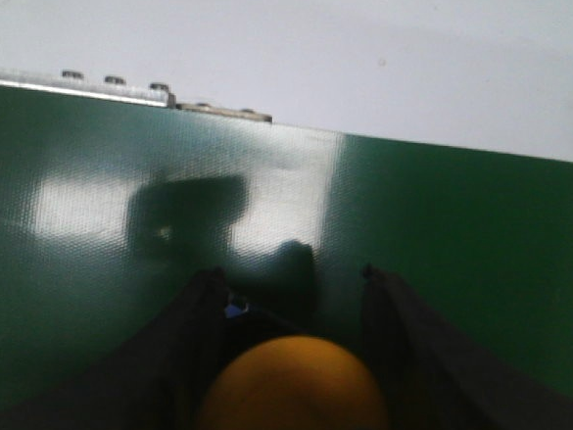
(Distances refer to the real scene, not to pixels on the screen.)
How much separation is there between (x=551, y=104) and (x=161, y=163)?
21.5 centimetres

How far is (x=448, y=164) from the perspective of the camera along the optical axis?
0.18 m

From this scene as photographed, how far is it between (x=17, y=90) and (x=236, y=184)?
0.243ft

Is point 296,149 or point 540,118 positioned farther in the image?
point 540,118

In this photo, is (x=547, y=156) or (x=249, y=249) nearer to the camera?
(x=249, y=249)

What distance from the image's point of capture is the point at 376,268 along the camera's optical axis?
171 millimetres

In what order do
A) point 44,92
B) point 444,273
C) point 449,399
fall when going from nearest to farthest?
point 449,399 < point 44,92 < point 444,273

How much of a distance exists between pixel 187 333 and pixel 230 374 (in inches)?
0.70

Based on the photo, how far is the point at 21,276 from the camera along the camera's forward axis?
15.3 centimetres

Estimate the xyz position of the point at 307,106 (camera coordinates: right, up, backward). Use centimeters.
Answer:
(1.0, 5.5, -23.9)

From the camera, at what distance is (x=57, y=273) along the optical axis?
0.15 meters

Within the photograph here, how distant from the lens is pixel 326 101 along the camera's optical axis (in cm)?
24.0

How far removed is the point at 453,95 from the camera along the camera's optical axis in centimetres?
25.1

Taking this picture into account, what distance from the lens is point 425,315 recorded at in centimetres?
10.0

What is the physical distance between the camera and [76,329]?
0.15 m

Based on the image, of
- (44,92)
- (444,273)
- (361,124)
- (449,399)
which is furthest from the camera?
(361,124)

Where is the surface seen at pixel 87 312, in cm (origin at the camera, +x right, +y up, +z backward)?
(-6.3, -3.1, -15.6)

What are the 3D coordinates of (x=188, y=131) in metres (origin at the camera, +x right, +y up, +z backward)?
(-0.033, 0.028, -0.161)

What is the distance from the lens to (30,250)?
15.4 centimetres

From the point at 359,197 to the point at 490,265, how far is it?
5.6cm

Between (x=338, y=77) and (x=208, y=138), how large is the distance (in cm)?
10.4

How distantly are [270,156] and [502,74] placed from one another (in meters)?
0.16

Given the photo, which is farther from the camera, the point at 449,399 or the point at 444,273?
the point at 444,273
